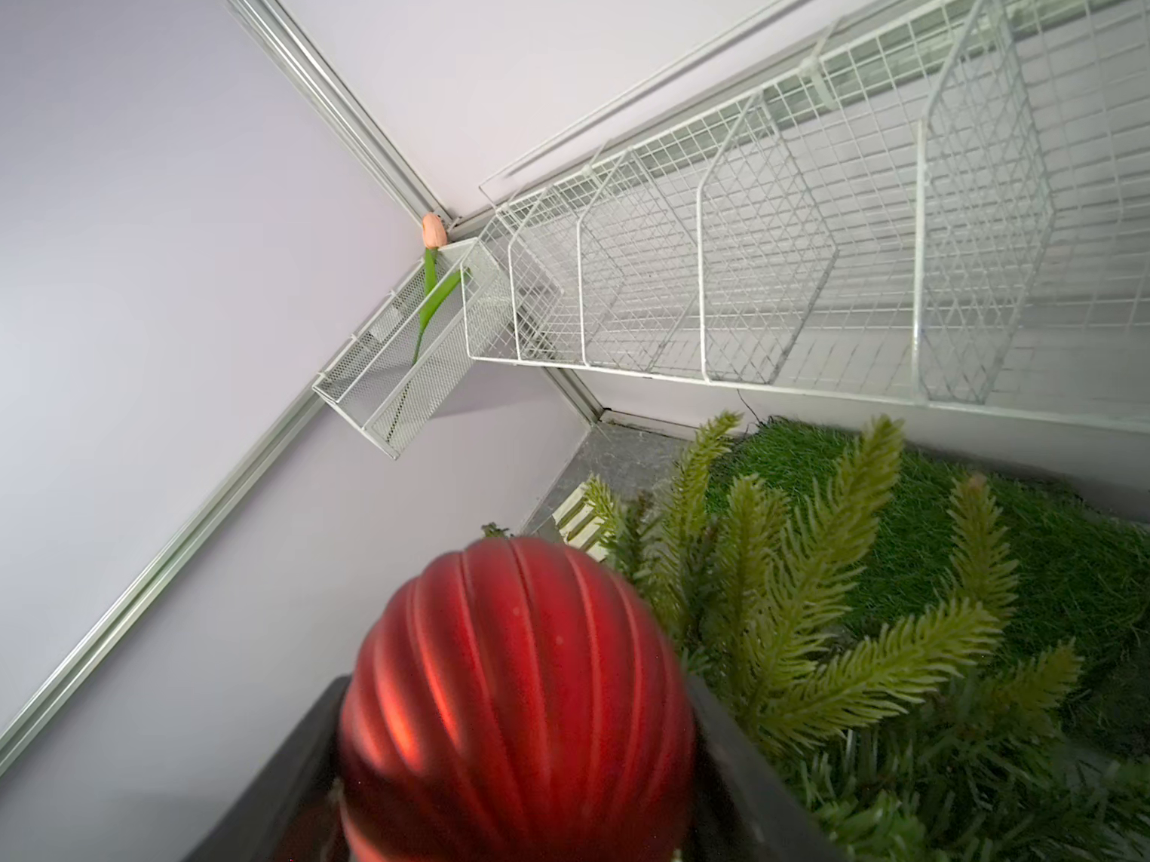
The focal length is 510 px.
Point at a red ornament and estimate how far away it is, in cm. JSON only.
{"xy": [516, 728], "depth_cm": 6.3}
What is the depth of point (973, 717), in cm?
18.4
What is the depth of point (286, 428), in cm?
68.8
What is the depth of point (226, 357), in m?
0.660
